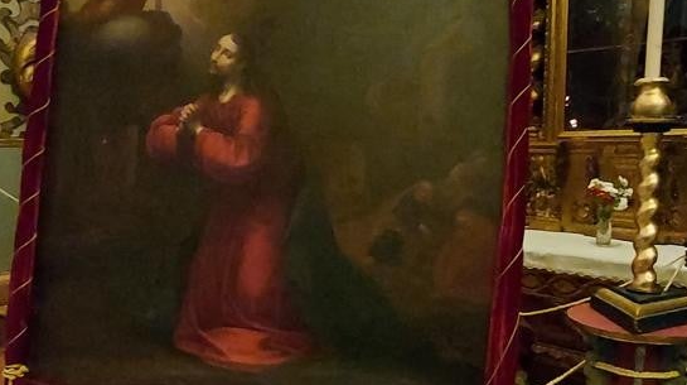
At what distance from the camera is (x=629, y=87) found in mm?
4088

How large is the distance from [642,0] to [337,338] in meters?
3.56

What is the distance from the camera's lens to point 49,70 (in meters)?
2.20

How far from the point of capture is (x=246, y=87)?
2039 mm

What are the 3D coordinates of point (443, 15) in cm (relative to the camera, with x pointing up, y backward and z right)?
(60, -182, 34)

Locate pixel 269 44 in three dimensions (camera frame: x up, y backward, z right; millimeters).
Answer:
(545, -2012, -259)

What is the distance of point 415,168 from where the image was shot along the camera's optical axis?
189 centimetres

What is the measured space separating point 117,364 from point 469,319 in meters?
1.28

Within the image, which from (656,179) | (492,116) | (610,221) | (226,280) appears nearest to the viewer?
(656,179)

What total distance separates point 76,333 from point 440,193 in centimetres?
144

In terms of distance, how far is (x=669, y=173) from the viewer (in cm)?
392

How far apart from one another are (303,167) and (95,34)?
960 mm

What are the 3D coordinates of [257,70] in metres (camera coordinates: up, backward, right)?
(0.46, -2.03, -0.30)

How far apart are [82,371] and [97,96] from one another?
1.00 m

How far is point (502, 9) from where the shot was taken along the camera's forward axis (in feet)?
5.74

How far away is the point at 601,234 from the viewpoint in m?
3.86

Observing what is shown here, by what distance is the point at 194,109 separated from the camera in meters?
2.10

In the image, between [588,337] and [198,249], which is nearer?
[588,337]

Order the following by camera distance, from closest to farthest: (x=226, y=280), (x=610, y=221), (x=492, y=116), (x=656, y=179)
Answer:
(x=656, y=179) → (x=492, y=116) → (x=226, y=280) → (x=610, y=221)

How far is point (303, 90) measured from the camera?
1.99 m

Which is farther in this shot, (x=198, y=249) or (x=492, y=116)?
(x=198, y=249)

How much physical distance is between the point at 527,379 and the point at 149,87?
10.6ft

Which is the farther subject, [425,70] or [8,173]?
[8,173]
